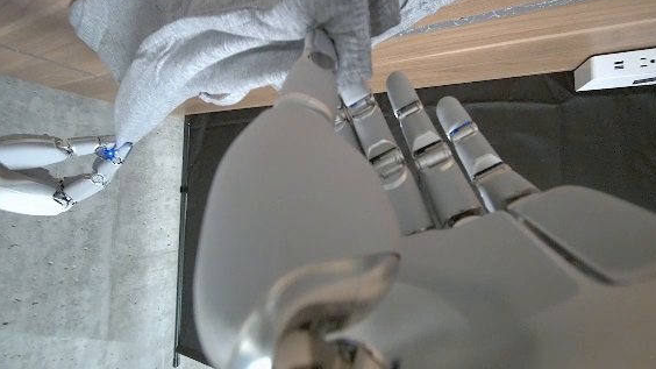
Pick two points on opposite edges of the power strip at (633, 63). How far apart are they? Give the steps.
True size ≈ 6.6 cm
Edges: (632, 50), (637, 85)
Size in pixels = √((637 - 632)² + (85 - 50)²) = 35 px
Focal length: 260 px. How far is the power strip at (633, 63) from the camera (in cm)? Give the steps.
Distance from the camera = focal length × true size / size in pixels = 260 × 6.6 / 35 = 49.0 cm
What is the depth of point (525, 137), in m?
0.594
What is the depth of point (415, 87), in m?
0.694
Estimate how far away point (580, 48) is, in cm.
48.3
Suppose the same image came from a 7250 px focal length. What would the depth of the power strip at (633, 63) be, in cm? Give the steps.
Distance from the camera = focal length × true size / size in pixels = 7250 × 6.6 / 35 = 1367.1 cm
